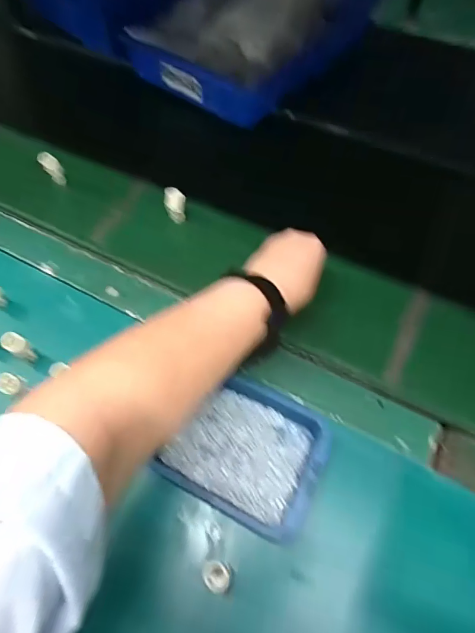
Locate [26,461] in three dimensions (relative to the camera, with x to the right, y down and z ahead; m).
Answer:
(-0.106, 0.073, 0.213)

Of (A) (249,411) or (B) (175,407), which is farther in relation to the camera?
(A) (249,411)

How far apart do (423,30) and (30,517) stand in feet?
7.608

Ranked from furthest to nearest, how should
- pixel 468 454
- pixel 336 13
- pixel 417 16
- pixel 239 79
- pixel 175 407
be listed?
pixel 417 16 → pixel 336 13 → pixel 239 79 → pixel 468 454 → pixel 175 407

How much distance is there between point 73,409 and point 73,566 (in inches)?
3.06

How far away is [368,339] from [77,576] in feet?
1.261

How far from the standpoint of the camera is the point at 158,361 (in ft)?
0.894

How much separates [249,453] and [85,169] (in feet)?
1.712

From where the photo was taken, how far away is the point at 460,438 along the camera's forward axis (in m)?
0.438

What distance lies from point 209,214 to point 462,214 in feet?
1.348

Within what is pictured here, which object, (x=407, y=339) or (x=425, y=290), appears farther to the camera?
(x=425, y=290)

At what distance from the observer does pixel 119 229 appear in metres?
0.570

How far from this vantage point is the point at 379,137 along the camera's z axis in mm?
762

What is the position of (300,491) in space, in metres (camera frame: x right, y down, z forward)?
(0.057, 0.159, 0.398)

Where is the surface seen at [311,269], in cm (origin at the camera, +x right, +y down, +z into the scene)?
(7.7, -4.9, 45.0)

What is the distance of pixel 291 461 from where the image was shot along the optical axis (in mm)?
416

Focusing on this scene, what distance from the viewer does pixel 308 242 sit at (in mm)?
458

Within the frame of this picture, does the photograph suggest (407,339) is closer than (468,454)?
No

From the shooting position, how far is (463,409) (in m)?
0.684

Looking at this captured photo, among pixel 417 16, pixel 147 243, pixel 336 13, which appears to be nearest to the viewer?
pixel 147 243

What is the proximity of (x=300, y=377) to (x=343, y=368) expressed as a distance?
5.2 centimetres

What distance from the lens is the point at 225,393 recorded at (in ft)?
1.475

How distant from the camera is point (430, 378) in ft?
2.407
